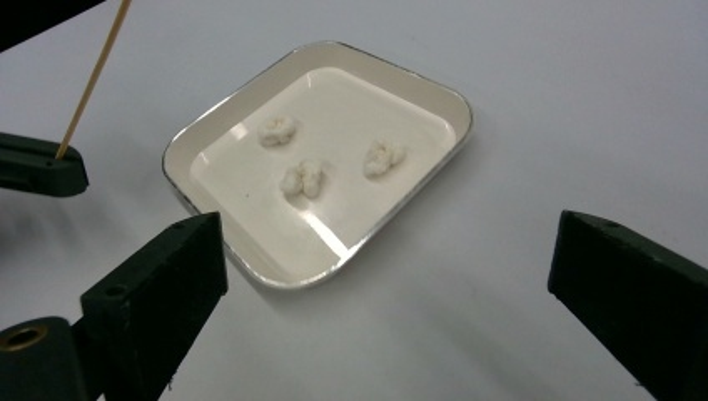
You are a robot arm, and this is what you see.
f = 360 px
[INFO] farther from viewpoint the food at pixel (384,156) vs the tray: tray
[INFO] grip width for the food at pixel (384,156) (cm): 1.6
